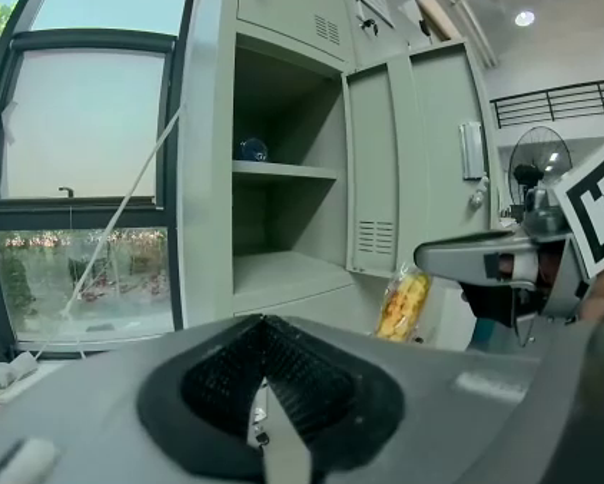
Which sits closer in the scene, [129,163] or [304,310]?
[304,310]

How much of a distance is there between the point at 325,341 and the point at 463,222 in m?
0.344

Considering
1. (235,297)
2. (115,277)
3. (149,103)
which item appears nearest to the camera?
(235,297)

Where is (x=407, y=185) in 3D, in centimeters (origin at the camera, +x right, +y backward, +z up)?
(18.3, -35.4, 9.2)

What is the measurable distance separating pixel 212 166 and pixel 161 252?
921 millimetres

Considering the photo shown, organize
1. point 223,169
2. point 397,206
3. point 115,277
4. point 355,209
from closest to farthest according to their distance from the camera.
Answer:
point 223,169
point 397,206
point 355,209
point 115,277

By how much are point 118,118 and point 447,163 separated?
1.131 meters

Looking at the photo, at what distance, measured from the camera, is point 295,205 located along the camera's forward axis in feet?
1.991

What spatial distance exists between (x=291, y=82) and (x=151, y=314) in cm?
131.1

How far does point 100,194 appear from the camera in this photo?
64.1cm

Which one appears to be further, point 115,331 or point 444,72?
point 115,331

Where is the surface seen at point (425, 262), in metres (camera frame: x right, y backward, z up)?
(0.113, -0.192, -0.021)

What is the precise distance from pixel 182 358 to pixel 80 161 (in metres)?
1.052

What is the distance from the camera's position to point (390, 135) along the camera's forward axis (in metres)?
0.361

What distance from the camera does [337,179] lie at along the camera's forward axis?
1.526ft

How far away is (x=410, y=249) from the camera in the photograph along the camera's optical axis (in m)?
0.368

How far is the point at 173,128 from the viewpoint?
2.370 ft

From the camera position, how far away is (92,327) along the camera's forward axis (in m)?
0.855

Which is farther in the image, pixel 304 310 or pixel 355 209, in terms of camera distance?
pixel 355 209

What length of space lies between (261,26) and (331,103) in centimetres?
23.3

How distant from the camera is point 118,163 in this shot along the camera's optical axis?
66.0 centimetres

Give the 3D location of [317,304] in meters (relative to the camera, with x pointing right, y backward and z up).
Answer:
(0.029, -0.398, -0.114)

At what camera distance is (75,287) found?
0.638 meters
